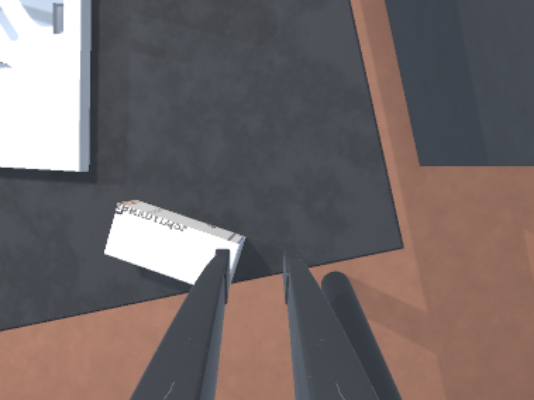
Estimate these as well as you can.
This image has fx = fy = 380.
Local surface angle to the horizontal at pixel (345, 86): 0 deg
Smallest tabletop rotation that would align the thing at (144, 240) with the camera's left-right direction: 18 deg
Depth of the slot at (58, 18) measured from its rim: 0.5 centimetres
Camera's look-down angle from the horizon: 83 deg
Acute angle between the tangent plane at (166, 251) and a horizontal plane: 0 deg
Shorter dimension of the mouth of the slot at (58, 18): 0.8 centimetres
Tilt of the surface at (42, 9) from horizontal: 0 deg
